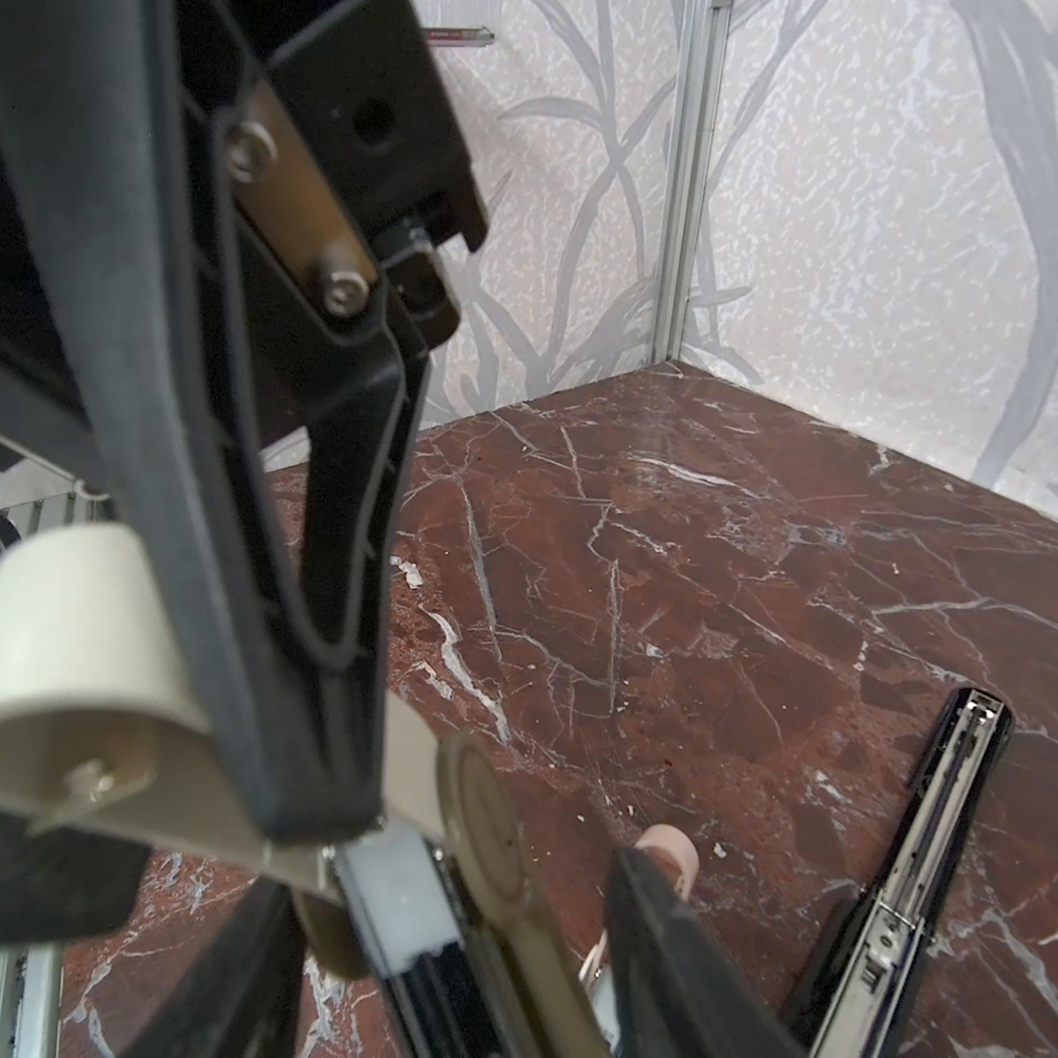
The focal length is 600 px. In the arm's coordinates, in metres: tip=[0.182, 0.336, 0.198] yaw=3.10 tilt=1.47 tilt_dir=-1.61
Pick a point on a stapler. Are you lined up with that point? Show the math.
Stapler: pixel (65, 659)
Going straight down, the gripper lands at: (444, 874)
Gap right in the image ≈ -0.022 m
Gap up in the image ≈ -0.020 m (measured in the arm's xy plane; from this camera angle, the point appears above the landing spot)
Image right, in the arm's axes = (cos(yaw), sin(yaw)) = (cos(3.10), sin(3.10)) = (-0.999, 0.042)
Image up, in the arm's axes = (-sin(yaw), cos(yaw)) = (-0.042, -0.999)
Move = gap right * image right + gap up * image up = -0.022 * (-0.999, 0.042) + (-0.020) * (-0.042, -0.999) = (0.023, 0.019) m
Target = tip + move = (0.182, 0.336) + (0.023, 0.019) = (0.205, 0.355) m
Length of the move = sqrt(0.023^2 + 0.019^2) = 0.030 m
Lined up (within 0.02 m)? 0.030 >= 0.02, so no
